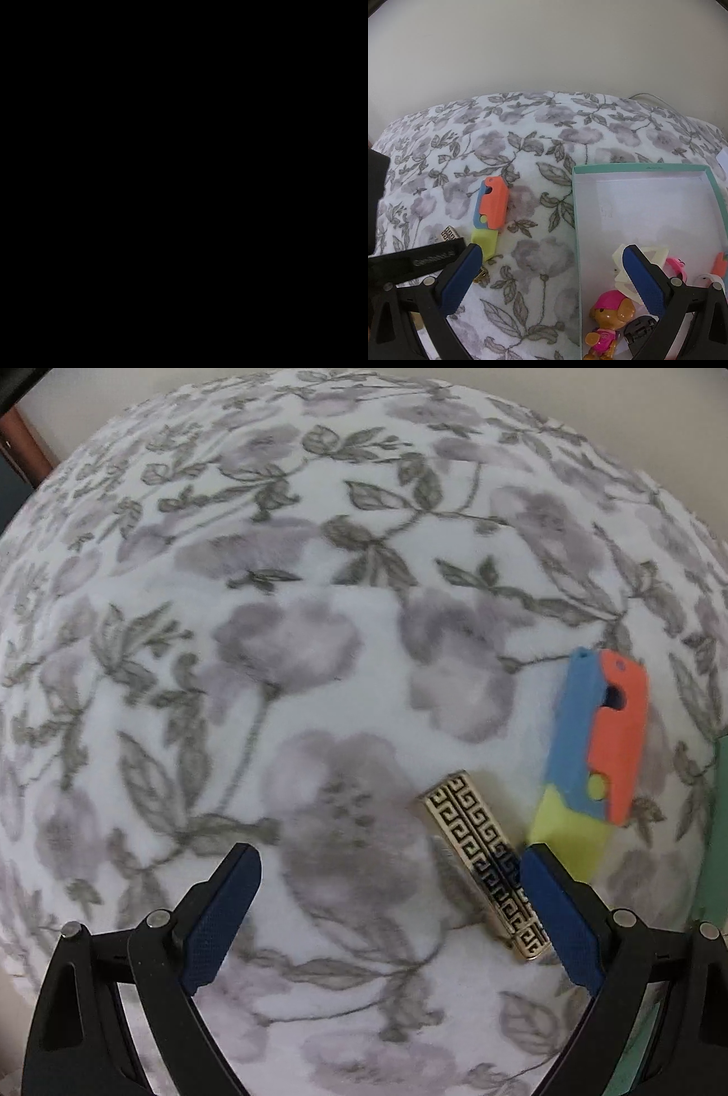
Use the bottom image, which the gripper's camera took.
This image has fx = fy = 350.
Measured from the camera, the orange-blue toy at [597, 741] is eleven centimetres away.
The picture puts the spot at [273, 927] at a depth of twelve centimetres.
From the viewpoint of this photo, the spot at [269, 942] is twelve centimetres away.
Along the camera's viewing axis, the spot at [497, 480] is sixteen centimetres out.
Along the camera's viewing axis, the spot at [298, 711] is fourteen centimetres out.
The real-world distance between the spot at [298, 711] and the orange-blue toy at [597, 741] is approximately twelve centimetres.
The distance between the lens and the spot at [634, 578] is fourteen centimetres.
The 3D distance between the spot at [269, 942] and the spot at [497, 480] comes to twenty-eight centimetres.
